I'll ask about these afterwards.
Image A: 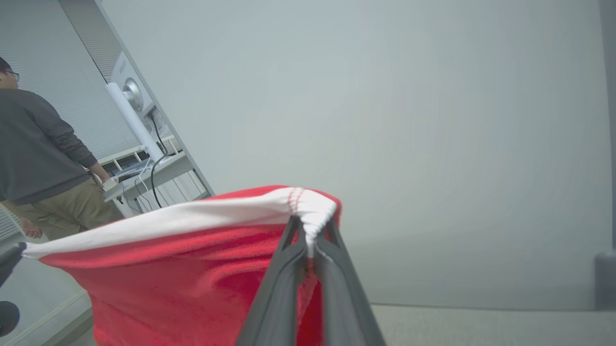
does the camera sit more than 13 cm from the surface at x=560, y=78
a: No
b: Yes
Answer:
b
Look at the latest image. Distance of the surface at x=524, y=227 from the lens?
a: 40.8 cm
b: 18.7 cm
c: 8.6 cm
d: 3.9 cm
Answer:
a
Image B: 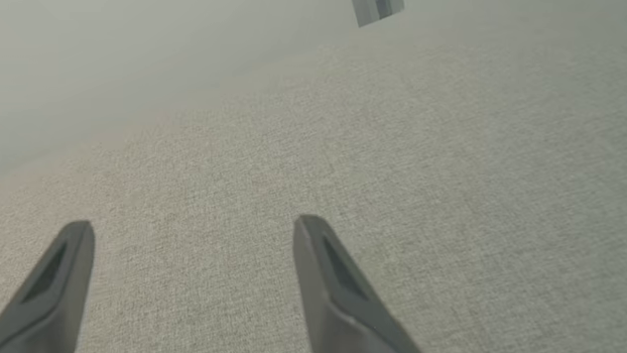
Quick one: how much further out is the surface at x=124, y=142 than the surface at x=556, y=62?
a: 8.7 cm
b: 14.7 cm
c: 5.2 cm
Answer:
a
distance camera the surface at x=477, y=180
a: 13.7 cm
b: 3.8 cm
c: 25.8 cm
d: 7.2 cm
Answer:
c
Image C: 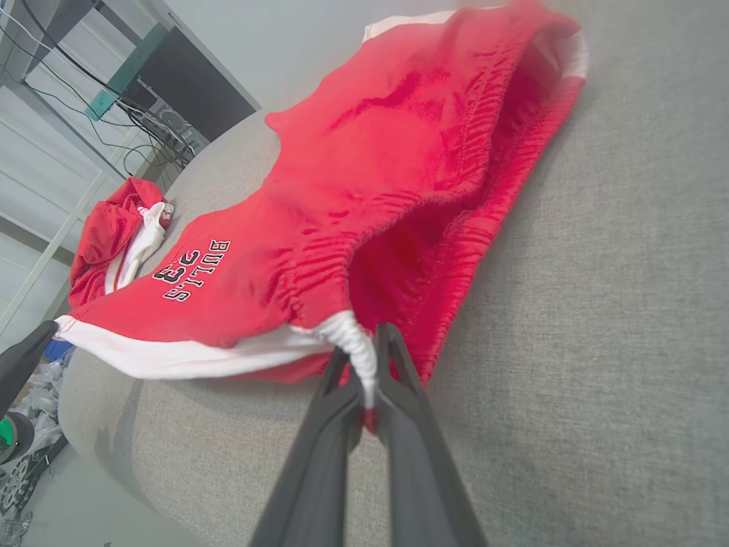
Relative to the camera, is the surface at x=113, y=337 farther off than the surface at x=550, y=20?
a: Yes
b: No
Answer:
a
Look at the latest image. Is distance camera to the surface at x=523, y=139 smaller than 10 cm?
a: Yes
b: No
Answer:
b
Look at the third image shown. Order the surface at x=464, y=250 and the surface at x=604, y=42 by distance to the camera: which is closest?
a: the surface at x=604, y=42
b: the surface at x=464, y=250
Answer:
b
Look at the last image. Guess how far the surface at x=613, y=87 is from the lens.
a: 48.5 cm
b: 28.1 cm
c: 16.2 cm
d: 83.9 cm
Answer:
c
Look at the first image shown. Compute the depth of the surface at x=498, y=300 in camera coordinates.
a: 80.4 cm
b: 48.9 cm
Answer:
b
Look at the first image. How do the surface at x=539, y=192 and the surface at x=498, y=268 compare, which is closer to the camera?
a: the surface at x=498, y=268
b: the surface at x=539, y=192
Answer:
b
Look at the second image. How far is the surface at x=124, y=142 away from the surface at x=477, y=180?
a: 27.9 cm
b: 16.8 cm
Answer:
a
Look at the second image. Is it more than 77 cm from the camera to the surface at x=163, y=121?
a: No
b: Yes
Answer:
a
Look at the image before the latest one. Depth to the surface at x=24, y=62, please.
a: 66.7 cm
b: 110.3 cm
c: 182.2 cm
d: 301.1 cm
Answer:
a
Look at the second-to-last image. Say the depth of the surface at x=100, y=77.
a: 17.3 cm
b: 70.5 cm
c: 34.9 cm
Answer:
b
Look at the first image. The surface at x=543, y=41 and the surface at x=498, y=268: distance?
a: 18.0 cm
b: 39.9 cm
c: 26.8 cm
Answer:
b
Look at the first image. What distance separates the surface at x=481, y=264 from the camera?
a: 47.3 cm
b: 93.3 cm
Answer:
a
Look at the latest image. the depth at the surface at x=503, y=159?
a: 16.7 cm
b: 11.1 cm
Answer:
a
